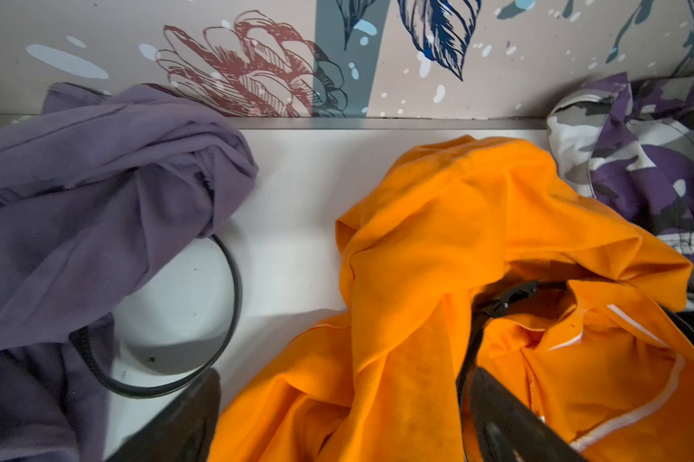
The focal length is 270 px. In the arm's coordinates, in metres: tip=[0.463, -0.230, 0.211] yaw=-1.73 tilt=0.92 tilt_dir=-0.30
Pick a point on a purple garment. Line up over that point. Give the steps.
Purple garment: at (99, 183)
Where the gripper would land: (311, 369)
Error right in the image ≈ -0.179 m
Error up in the image ≈ 0.127 m
Image right, in the arm's axes = (cos(yaw), sin(yaw)) = (cos(-1.73), sin(-1.73)) = (-0.159, -0.987)
Image up, in the arm's axes = (-sin(yaw), cos(yaw)) = (0.987, -0.159)
Move = error right · image right + error up · image up = -0.179 · (-0.159, -0.987) + 0.127 · (0.987, -0.159) = (0.154, 0.156) m
New position = tip + move = (0.463, -0.230) + (0.154, 0.156) = (0.617, -0.074) m
Distance to move = √(0.154² + 0.156²) = 0.219 m
Lined up to begin with (within 0.02 m)? 0.219 ≥ 0.02, so no
